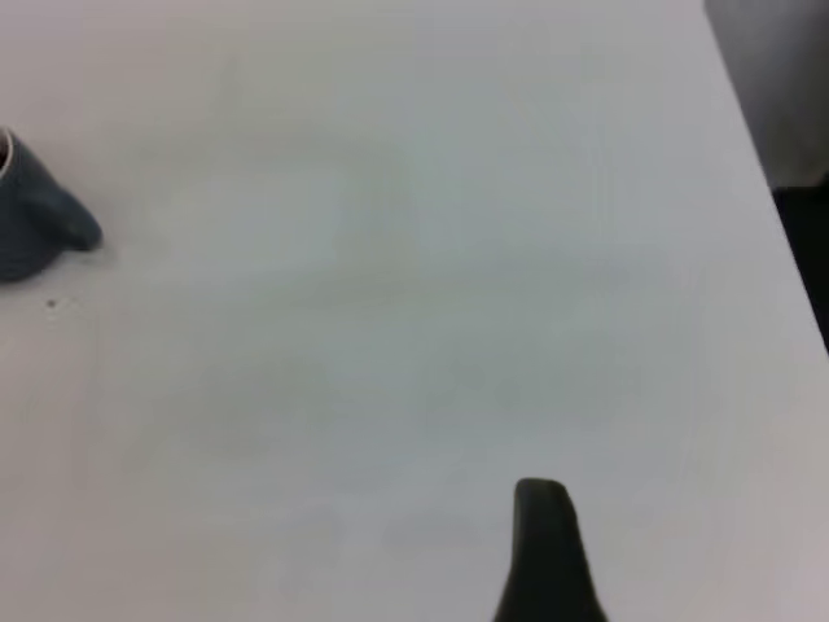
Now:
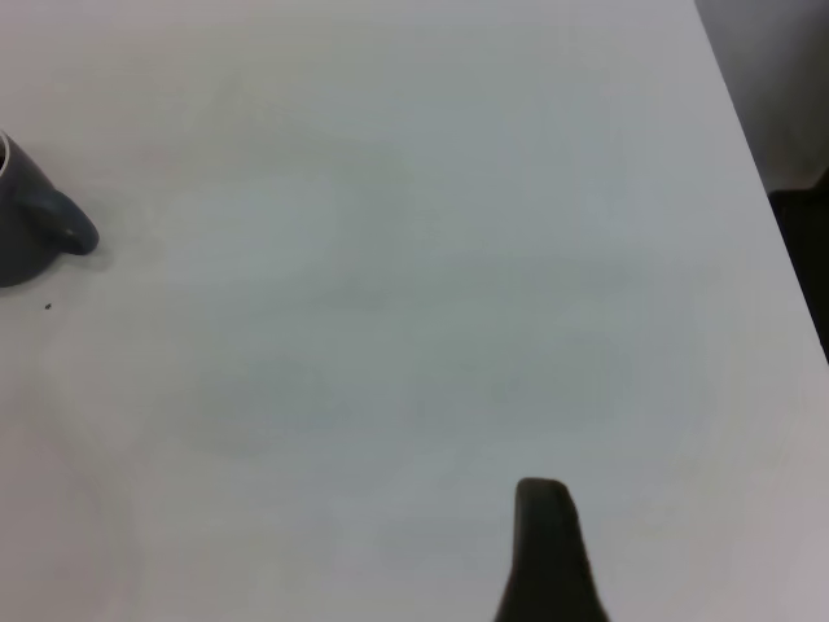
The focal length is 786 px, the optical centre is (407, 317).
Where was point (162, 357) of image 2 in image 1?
[164, 353]
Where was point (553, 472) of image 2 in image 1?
[553, 474]
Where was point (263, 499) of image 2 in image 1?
[265, 495]
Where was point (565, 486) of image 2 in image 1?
[563, 486]
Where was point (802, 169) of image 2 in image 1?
[805, 165]
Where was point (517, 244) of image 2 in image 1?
[519, 241]
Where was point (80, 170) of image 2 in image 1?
[83, 166]
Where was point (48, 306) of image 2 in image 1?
[51, 303]
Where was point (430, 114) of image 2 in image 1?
[432, 111]
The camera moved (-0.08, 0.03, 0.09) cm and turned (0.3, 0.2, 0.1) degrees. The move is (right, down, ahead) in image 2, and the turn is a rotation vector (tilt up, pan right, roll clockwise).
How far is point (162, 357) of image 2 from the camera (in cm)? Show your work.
Match in image 1: (164, 353)
Lens distortion: small
Without the rotation = (164, 353) rotated by (-0.3, -0.2, -0.1) degrees = (161, 358)
Parallax in x = 161 - 162 = -1 px, too small to triangulate
Depth by eye ≈ 53.6 cm
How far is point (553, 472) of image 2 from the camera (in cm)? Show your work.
Match in image 1: (553, 474)
Lens distortion: small
Without the rotation = (553, 474) rotated by (-0.3, -0.2, -0.1) degrees = (551, 478)
Parallax in y = 478 - 472 = 6 px, too small to triangulate
Depth by eye ≈ 49.6 cm
